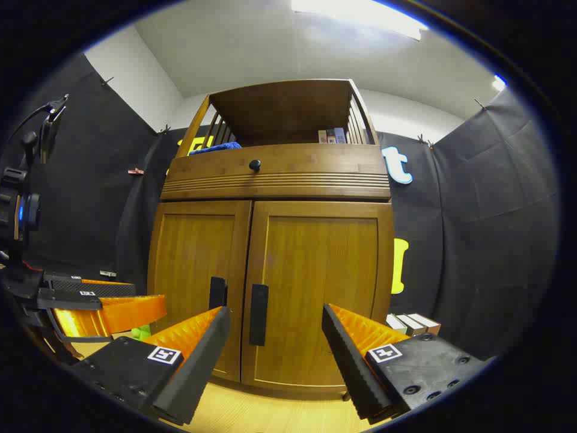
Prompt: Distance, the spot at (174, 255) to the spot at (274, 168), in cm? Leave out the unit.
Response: 32.4

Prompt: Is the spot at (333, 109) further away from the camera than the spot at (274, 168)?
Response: Yes

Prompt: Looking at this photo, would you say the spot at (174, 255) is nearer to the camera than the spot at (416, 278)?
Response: Yes

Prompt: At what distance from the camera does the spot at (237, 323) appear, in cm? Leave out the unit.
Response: 32.6

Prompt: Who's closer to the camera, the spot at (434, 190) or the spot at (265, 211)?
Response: spot at (265, 211)

